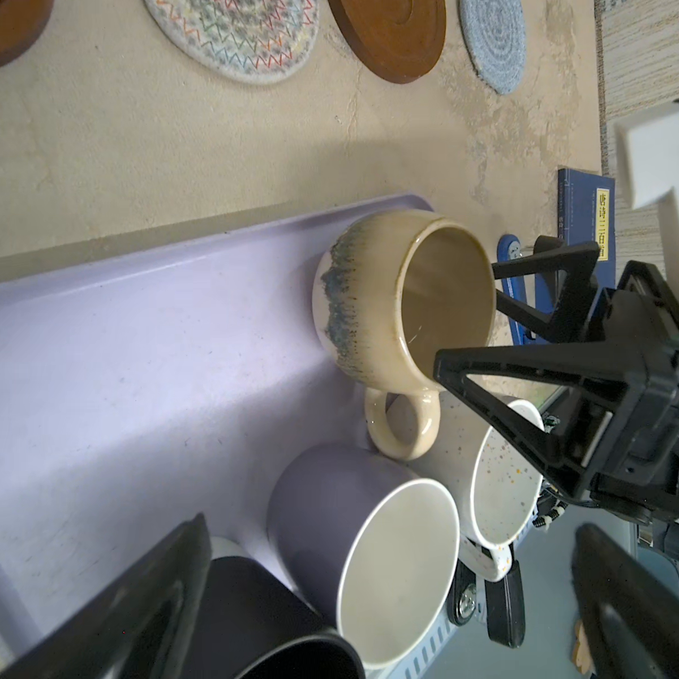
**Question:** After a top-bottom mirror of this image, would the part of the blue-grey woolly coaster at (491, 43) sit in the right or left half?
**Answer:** right

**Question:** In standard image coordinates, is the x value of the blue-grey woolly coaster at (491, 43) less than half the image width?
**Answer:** no

